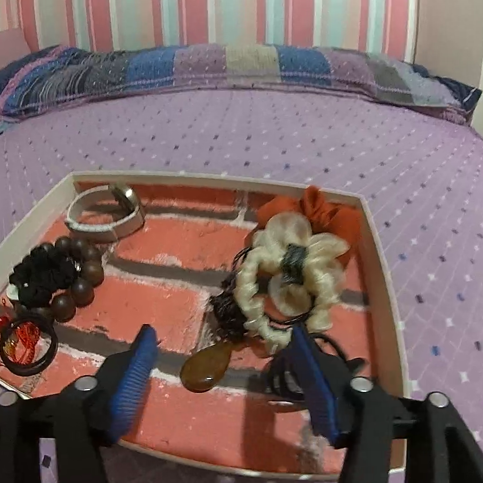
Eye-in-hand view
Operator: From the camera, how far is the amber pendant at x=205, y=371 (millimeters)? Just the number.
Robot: 163
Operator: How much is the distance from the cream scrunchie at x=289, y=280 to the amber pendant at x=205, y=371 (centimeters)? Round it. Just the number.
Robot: 8
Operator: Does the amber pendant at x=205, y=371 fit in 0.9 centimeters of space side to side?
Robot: no
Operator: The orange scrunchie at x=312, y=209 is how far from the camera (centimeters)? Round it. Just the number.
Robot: 23
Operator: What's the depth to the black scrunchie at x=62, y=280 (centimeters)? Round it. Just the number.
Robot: 19
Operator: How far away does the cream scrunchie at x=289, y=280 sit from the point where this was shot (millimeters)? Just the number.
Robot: 183
